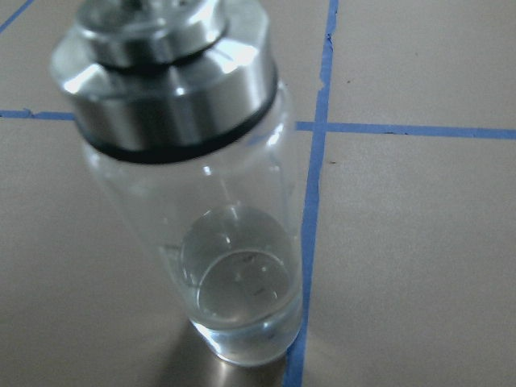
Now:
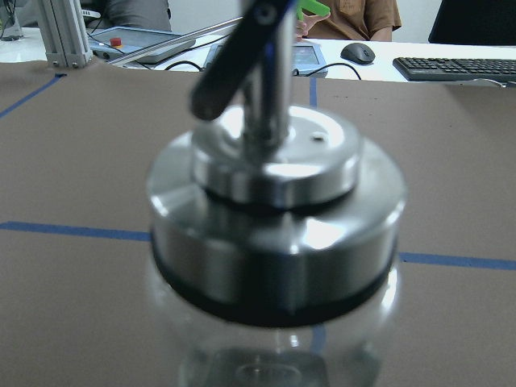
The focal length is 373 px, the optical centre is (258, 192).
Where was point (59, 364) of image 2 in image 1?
[93, 226]
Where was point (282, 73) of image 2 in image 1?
moved
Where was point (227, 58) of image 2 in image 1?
moved
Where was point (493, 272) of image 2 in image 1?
[499, 142]
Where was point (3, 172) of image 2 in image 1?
[32, 66]
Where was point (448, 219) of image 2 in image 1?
[464, 90]
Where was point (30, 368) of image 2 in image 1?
[71, 229]
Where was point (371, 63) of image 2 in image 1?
out of view
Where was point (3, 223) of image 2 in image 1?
[38, 114]
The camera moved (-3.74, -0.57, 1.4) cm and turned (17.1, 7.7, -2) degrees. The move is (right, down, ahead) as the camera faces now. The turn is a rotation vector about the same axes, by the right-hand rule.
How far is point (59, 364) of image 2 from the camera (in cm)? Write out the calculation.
In image 1: (93, 226)
Lens distortion: small
Corrected for the turn = (93, 226) rotated by (-17.1, -7.7, 2) degrees = (9, 345)
Shift in x = 9 - 59 = -50 px
Pixels from centre = 9 - 258 = -249 px
Depth = (focal length · move right - pixels from centre · move ahead) / shift = (373 · (-3.74) - (-249) · 1.4) / (-50) = (-1395.02 - (-348.6)) / (-50) = -1046.42 / (-50) = 20.9 cm
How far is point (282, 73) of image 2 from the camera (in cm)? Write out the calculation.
In image 1: it moved, so can't triangulate
Depth ≈ 6.9 cm
